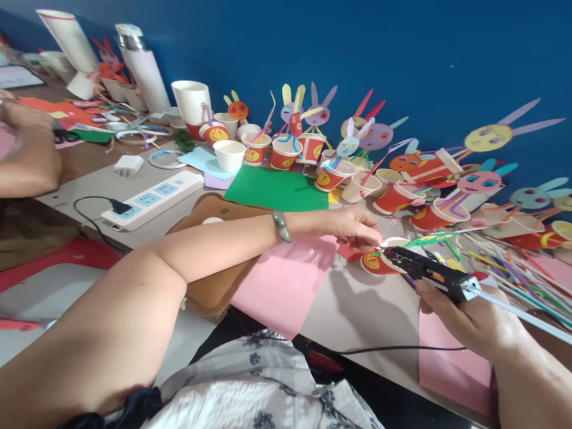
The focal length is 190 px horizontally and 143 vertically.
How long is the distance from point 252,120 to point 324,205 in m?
0.372

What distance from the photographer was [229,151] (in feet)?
1.383

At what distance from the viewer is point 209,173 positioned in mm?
446

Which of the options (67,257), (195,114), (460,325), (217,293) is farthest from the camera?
(67,257)

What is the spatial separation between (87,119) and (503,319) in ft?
3.001

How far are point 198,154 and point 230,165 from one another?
0.114 metres

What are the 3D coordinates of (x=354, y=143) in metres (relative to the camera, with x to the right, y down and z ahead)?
(0.139, -0.196, 0.400)

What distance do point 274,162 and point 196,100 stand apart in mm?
241

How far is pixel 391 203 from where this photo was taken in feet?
1.426

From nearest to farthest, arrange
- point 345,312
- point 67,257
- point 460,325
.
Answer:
point 460,325 → point 345,312 → point 67,257

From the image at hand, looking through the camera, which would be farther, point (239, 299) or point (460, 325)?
point (239, 299)

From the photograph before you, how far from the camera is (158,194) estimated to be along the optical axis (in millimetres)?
344

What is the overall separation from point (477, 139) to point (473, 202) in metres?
0.185

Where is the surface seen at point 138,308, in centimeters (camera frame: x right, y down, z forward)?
(-13.7, 11.5, 16.9)

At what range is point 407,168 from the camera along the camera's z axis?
0.418 metres

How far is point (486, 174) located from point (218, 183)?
1.747 ft

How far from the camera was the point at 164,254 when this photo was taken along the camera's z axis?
22.7cm

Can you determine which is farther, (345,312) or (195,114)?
(195,114)

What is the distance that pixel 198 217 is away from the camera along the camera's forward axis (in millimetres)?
302

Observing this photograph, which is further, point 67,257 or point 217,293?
point 67,257

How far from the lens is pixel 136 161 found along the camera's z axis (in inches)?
15.96

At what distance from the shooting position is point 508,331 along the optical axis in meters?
0.183

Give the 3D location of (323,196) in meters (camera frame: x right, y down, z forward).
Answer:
(0.088, -0.060, 0.466)
